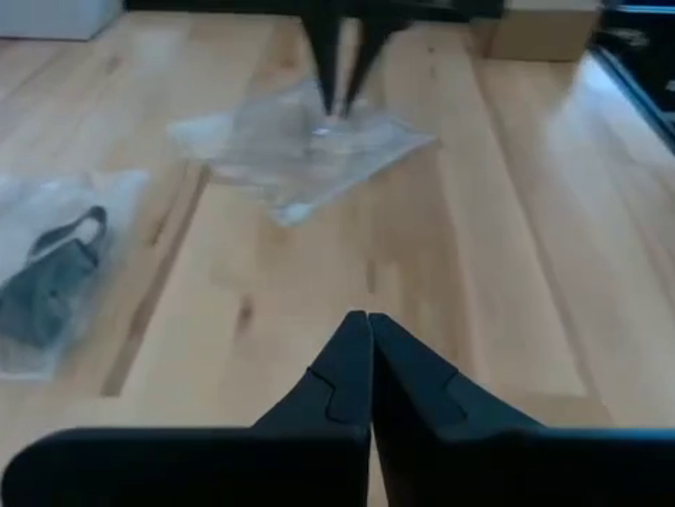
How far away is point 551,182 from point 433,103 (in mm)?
145

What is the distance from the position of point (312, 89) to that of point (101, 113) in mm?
199

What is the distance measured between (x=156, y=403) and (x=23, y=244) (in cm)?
15.7

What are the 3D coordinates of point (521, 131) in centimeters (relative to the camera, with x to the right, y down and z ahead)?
(16.5, -10.9, 41.3)

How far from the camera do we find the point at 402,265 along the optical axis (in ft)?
0.942

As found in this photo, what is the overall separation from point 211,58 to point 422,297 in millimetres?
386

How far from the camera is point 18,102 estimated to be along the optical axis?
416 millimetres

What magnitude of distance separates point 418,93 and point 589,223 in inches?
8.51

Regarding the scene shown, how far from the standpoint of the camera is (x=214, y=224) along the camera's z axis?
1.009ft

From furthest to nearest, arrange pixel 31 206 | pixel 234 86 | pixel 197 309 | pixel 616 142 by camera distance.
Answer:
pixel 234 86 > pixel 616 142 > pixel 31 206 > pixel 197 309

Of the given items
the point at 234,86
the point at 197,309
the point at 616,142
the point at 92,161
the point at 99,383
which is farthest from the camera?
the point at 234,86

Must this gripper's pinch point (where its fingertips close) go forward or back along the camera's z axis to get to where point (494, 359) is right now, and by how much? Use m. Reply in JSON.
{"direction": "forward", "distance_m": 0.130}

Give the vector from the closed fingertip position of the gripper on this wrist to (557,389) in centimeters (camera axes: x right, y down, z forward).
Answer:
(10.2, 4.8, 11.9)

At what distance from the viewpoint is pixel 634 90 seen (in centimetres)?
47.9

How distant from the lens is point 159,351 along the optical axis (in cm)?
23.3

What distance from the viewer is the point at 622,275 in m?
0.288

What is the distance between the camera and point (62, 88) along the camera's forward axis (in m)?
0.440

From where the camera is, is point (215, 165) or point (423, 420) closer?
point (423, 420)

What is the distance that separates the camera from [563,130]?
0.417 meters

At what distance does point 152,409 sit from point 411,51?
480 mm

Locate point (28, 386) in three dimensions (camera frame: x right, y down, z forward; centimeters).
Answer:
(-15.0, 6.5, 21.5)

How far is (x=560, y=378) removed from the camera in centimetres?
23.3

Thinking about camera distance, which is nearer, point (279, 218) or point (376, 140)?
point (279, 218)

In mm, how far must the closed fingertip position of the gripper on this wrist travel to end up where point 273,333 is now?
144

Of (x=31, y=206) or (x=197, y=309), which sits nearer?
(x=197, y=309)

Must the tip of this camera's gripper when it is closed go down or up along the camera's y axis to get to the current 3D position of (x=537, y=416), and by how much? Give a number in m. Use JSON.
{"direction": "down", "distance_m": 0.057}

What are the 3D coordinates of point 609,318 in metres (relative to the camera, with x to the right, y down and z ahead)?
(0.156, 0.038, 0.263)
